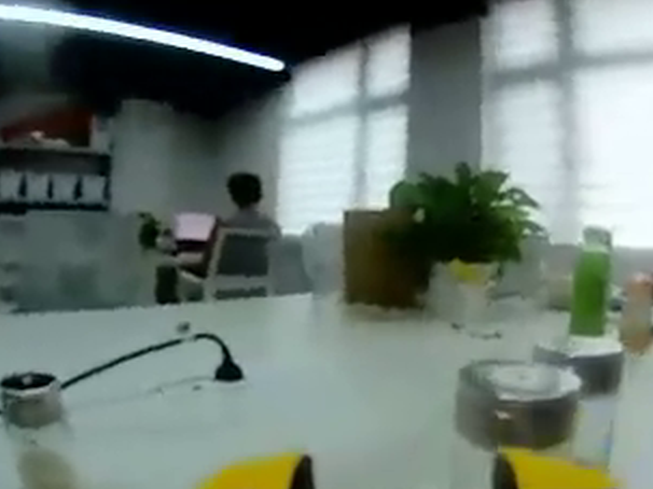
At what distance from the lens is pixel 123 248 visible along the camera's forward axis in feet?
4.59

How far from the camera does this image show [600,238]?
73.7 centimetres

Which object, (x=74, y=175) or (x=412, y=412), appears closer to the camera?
(x=412, y=412)

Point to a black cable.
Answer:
[149, 354]

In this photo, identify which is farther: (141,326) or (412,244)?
(412,244)

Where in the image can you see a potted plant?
(462,227)

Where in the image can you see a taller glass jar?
(520,429)

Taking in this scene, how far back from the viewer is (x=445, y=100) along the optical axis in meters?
3.06

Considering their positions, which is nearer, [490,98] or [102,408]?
[102,408]

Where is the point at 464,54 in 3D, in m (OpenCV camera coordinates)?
(0.944, -1.375, 2.927)

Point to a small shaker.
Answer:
[42,449]

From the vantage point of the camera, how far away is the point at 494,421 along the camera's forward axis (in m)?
0.16

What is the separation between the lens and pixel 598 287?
701 millimetres

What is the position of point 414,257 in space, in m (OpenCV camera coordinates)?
(0.211, 0.031, 1.064)

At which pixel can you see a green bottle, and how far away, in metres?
(589, 285), 0.705 metres

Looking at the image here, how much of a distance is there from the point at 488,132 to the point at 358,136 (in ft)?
4.16

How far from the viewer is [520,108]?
2584 mm

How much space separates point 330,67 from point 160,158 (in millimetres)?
2374

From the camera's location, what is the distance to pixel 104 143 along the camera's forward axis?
4.67 meters

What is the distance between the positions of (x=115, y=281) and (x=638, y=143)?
2.55m

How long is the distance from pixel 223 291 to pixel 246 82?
361.4cm

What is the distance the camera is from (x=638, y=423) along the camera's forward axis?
0.35 m
